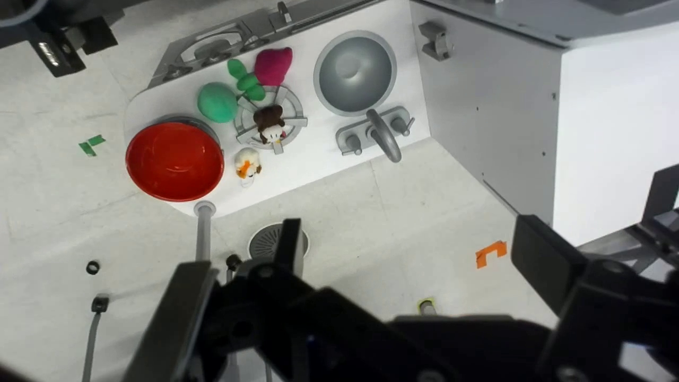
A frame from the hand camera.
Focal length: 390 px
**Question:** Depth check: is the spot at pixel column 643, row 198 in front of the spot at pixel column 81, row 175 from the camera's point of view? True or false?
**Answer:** true

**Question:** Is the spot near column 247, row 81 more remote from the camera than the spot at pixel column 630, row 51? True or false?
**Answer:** true

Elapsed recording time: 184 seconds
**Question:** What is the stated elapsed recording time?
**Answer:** The stated elapsed recording time is 184 seconds.

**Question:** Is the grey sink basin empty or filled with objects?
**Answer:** Empty

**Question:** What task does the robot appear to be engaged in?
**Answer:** Handling objects in a toy kitchen

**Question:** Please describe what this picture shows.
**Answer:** An overhead view shows a toy kitchen with a white counter, a grey sink and faucet, a stove burner, a red bowl and several small toys, with dark gripper parts in the foreground.

